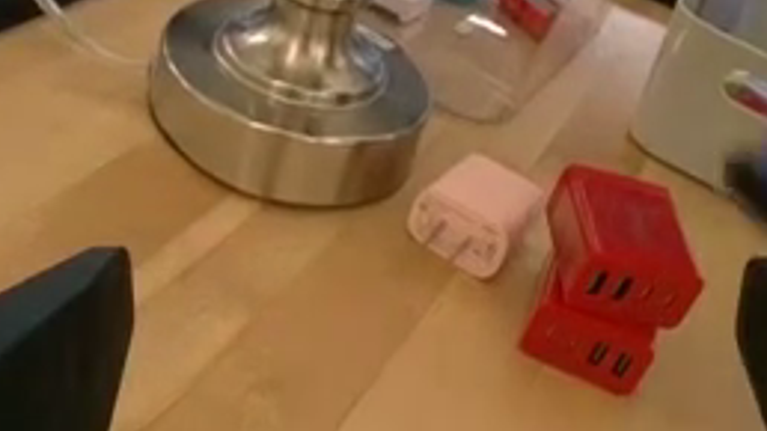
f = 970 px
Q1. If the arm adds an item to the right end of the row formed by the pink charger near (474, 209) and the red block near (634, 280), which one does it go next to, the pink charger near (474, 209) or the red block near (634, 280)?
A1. the red block

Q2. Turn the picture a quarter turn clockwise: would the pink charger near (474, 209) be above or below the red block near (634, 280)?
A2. above

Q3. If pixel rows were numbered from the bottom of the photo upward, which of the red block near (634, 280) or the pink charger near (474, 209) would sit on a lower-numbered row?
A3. the red block

